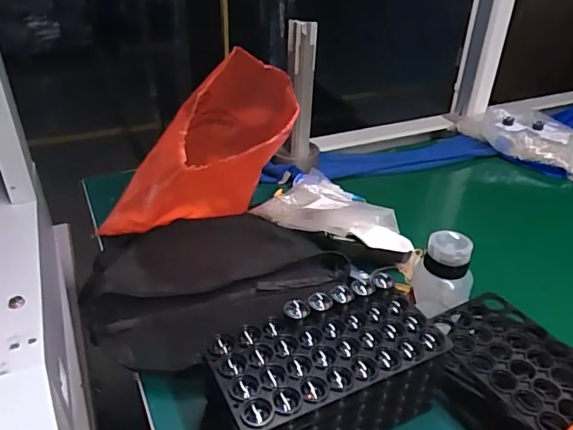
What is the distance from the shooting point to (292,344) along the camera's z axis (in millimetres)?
405

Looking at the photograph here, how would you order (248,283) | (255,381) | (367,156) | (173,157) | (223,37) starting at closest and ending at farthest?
(255,381) < (173,157) < (248,283) < (367,156) < (223,37)

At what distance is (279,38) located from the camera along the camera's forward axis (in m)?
1.970

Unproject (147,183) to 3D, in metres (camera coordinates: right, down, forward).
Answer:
(-0.161, -0.037, 0.556)

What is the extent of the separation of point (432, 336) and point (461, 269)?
0.329ft

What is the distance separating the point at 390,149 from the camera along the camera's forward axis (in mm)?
973

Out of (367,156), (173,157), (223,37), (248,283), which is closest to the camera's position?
(173,157)

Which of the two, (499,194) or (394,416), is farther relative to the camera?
(499,194)

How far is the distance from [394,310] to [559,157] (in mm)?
606

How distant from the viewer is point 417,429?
43.8 centimetres

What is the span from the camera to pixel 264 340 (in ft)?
1.342

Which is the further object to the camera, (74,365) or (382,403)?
(74,365)

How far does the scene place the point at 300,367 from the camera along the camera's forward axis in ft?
1.269

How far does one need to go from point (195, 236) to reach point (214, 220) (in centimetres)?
3.3

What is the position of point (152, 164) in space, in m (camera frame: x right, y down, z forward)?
(-0.149, -0.057, 0.534)

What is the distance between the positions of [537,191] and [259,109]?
570 millimetres

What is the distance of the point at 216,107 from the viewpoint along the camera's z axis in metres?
0.665

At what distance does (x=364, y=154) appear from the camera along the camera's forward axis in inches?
37.10

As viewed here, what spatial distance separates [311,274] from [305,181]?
246 millimetres

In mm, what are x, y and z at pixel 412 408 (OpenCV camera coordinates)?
(117, 179, 443)

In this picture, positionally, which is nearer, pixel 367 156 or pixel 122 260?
pixel 122 260

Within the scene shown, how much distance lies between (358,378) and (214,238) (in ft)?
0.991

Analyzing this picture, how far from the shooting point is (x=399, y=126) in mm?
1036
